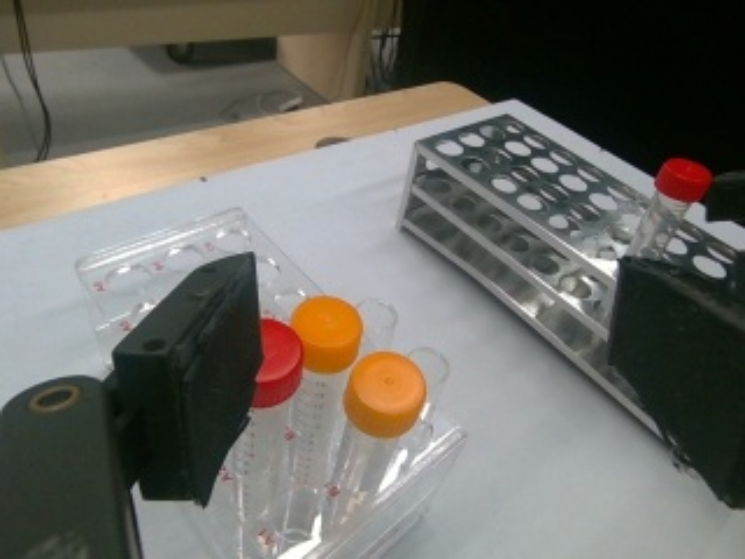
Grasp planning: width of the red cap @ (683, 180), in cm? Leave out the unit.
=> 2.0
Quick one: depth of the centrifuge tube @ (385, 387), in cm? Leave out the unit.
=> 13.1
How far would I have to move to get from the centrifuge tube @ (385, 387) to the red cap @ (683, 180) in a straight line, in cm? Leave out the unit.
=> 17.5
